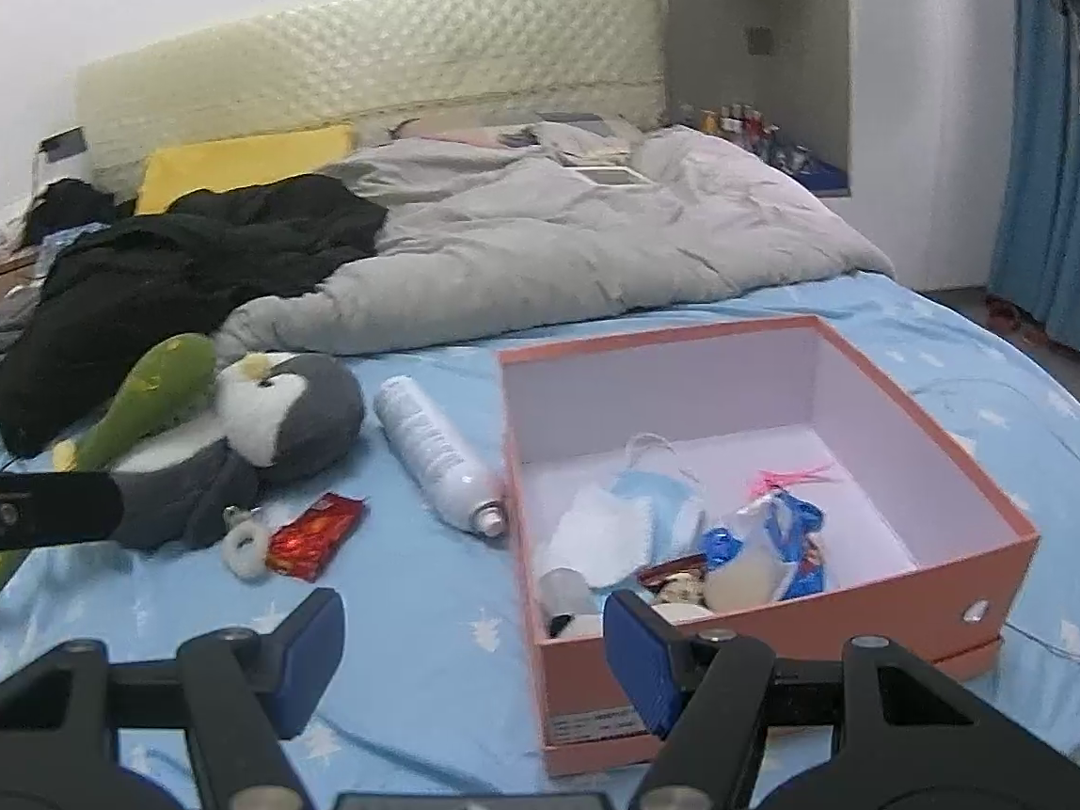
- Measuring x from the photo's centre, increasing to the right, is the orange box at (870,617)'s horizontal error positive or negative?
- Positive.
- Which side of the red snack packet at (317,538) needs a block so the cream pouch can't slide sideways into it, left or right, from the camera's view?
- Right.
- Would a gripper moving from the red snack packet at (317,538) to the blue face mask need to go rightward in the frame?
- Yes.
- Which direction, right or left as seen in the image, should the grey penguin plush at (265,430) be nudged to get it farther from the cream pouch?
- Left.
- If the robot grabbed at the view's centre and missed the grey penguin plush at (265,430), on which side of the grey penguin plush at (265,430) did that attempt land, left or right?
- Right.
